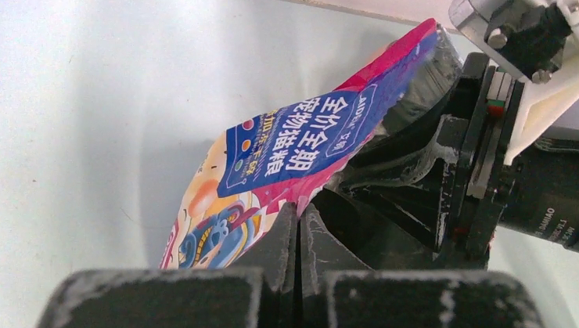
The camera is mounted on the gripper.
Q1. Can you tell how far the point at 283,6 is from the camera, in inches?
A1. around 24.0 in

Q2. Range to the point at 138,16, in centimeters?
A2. around 50.4 cm

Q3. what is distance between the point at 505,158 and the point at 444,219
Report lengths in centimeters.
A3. around 5.6 cm

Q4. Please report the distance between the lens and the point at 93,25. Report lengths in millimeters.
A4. around 477 mm

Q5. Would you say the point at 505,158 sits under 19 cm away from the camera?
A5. yes

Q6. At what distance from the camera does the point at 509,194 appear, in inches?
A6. around 5.4 in

